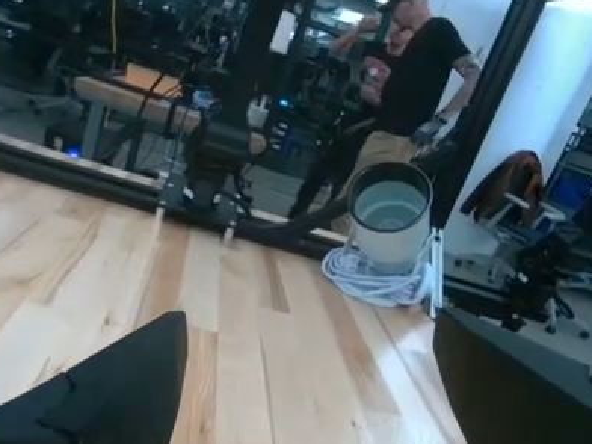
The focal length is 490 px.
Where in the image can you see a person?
[414, 61]

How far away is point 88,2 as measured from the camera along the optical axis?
12.512 feet

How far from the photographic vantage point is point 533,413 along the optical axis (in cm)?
7.4

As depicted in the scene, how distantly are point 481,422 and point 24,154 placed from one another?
0.81 metres

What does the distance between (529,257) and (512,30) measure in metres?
0.39

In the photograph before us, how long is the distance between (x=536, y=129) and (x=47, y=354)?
5.88m

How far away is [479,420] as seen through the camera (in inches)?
3.48

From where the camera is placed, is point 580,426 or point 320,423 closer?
point 580,426

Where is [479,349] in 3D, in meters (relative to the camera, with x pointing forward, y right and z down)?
(0.089, 0.033, 0.023)

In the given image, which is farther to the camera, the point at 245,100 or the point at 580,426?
the point at 245,100

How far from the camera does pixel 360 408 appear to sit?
43.9 centimetres

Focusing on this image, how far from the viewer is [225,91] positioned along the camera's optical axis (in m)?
0.68

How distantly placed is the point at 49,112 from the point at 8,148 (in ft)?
11.58

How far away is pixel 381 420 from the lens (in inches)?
17.02

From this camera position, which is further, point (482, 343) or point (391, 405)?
point (391, 405)

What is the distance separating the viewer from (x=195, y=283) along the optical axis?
0.56m

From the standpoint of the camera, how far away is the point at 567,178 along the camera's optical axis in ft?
17.96

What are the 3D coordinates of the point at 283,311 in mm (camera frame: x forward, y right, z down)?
(574, -16, 106)
